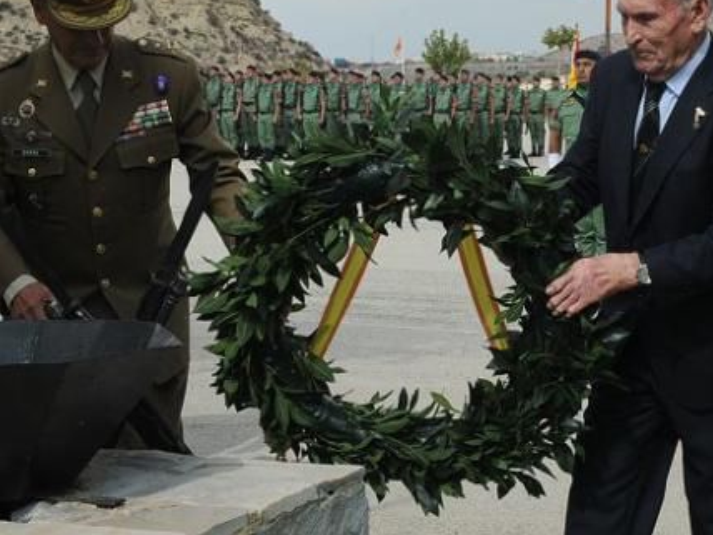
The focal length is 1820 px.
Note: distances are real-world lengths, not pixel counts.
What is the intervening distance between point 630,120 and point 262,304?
110 cm

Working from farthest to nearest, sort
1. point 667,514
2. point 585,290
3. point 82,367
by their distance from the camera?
point 667,514, point 585,290, point 82,367

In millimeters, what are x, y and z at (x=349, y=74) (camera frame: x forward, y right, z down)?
(39285, -162, -4179)

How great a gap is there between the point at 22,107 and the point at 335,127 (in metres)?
0.94

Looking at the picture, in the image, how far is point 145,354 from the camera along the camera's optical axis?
11.3 ft

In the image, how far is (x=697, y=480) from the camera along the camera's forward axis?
4.66m

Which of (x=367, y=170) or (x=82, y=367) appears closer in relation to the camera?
(x=82, y=367)

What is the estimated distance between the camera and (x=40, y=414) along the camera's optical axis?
3.23m

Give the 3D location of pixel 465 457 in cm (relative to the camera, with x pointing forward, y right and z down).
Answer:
(438, 26, 46)

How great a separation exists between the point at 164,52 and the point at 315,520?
1.82 meters

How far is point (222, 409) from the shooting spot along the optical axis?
8.95m

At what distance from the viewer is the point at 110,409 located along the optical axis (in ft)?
11.3

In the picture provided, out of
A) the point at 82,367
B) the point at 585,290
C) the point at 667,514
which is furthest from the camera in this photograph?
the point at 667,514

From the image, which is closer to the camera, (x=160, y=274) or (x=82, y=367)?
(x=82, y=367)

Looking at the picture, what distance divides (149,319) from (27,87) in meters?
0.72

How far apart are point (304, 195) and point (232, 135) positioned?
3352cm

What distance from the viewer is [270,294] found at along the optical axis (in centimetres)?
426

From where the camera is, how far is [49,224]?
4.82m

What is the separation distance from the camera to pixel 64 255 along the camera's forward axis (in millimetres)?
4834

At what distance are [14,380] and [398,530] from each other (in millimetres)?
3573

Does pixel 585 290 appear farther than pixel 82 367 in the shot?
Yes

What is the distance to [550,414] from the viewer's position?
175 inches

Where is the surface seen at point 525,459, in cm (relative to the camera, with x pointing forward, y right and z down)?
(443, 41, 47)
